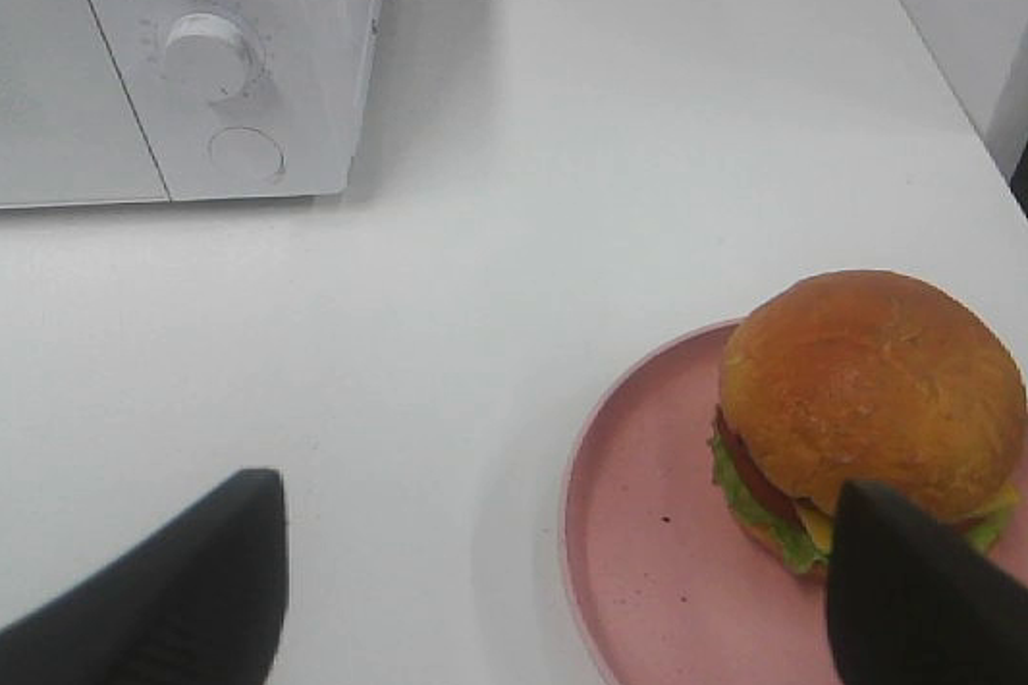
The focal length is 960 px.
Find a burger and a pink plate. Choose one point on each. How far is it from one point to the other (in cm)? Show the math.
Burger: at (861, 375), depth ≈ 30.1 cm
Pink plate: at (703, 630), depth ≈ 34.4 cm
Difference across the image ≈ 10.4 cm
Depth difference = 34.4 - 30.1 = 4.3 cm
Total distance = √(difference across the image² + depth difference²) = √(10.4² + 4.3²) = 11.3 cm
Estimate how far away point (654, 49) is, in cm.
61.2
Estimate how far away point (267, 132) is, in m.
0.472
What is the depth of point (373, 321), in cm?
46.3
